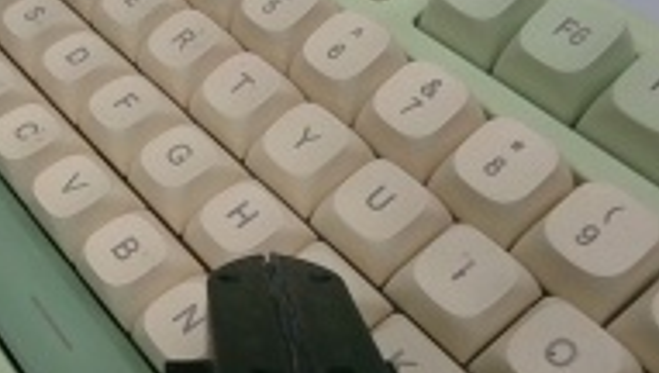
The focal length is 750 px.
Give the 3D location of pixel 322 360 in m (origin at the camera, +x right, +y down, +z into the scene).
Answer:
(-0.001, 0.018, 0.076)

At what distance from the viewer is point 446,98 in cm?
13.9

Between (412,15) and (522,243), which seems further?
(412,15)

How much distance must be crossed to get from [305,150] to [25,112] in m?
0.059

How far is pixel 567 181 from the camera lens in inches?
5.14

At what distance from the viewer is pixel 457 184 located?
0.132 m

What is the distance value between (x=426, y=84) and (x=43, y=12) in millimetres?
88

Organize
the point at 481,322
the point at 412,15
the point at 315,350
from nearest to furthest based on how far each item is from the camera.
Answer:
the point at 315,350 < the point at 481,322 < the point at 412,15

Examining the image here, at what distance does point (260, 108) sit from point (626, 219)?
65mm

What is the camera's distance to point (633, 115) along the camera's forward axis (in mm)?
134

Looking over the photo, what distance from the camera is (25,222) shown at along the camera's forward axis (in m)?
0.137

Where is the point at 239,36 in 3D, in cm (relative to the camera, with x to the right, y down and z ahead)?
(-1.9, -3.1, 16.0)

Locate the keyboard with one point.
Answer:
(436, 115)

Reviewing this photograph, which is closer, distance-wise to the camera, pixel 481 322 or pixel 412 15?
pixel 481 322

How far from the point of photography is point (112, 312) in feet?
0.414

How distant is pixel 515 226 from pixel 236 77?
0.060 metres

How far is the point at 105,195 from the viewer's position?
0.446 ft

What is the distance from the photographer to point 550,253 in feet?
0.404
